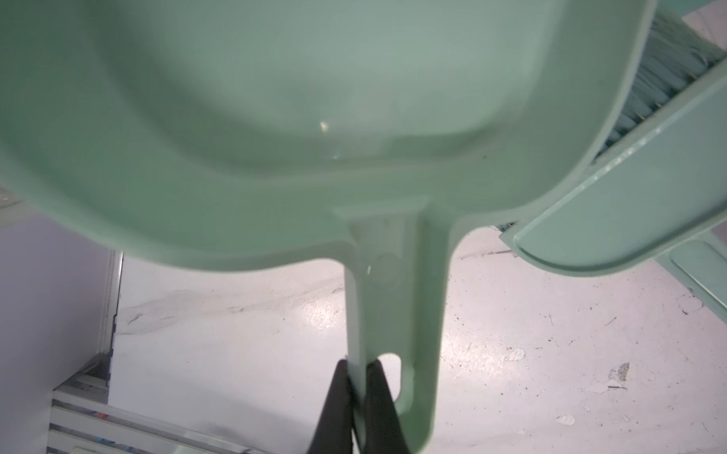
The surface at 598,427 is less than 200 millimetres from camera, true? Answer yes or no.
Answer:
No
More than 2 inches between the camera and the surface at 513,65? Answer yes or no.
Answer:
Yes
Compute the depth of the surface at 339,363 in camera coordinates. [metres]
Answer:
0.091 metres
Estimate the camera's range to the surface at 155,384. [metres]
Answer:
0.290 metres
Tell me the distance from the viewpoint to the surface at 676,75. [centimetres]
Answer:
12.1 centimetres
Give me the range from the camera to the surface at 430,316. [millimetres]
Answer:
80 millimetres
